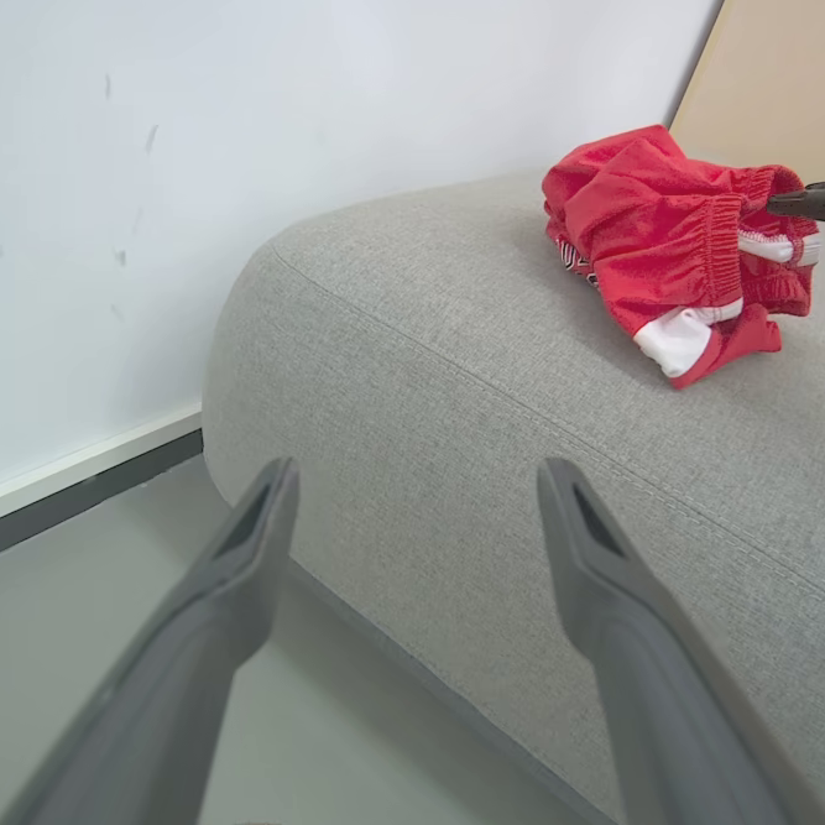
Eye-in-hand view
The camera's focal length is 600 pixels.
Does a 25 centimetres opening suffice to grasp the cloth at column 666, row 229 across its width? Yep
